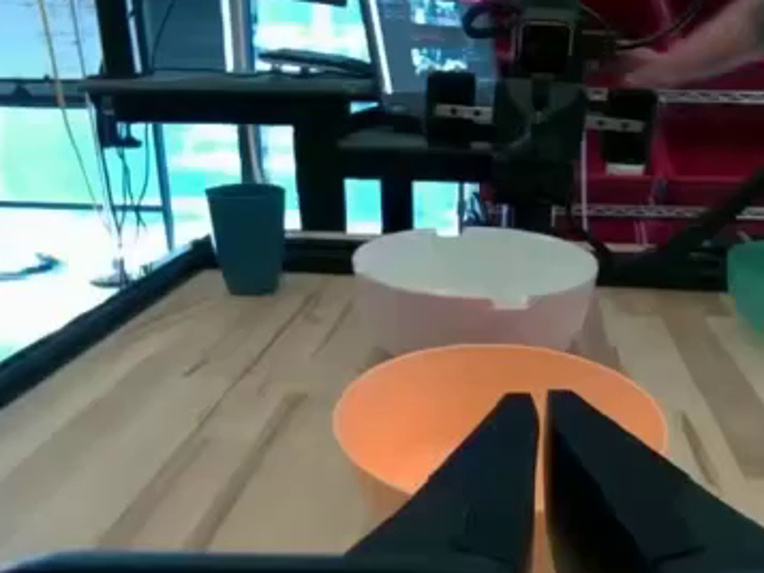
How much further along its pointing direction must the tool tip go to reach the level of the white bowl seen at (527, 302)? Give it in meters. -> roughly 0.276 m
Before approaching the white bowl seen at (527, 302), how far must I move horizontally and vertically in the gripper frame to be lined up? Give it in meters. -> right by 0.022 m / down by 0.075 m
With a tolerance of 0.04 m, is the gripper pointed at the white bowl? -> no
